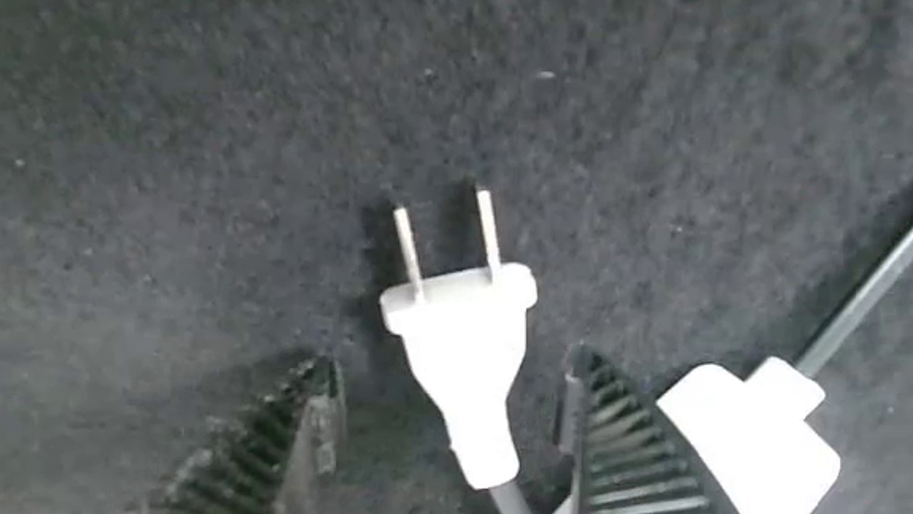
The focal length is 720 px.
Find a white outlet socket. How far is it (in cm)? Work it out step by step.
Pixel: (748, 443)
Edges: (717, 365), (817, 504)
Span in pixels = √((817 − 717)² + (504 − 365)²) = 171 px
Actual span ≈ 3.1 cm
Depth = focal length × actual span ÷ span in pixels = 720 × 3.1 ÷ 171 = 13.1 cm
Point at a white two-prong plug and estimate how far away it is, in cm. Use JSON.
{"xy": [458, 341], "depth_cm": 11.8}
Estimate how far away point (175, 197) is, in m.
0.111
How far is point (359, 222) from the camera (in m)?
0.117
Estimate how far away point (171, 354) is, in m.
0.122
